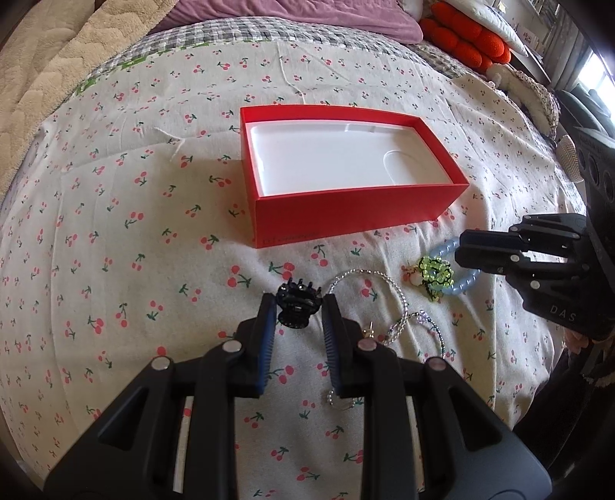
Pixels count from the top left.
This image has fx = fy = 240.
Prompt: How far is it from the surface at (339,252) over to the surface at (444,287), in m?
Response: About 0.10 metres

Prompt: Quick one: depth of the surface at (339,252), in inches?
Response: About 7 inches

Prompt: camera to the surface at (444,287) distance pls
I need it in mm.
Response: About 174 millimetres

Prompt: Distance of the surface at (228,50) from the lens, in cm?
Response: About 24 centimetres

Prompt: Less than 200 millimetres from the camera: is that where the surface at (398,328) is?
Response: Yes

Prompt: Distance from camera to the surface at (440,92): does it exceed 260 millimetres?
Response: Yes

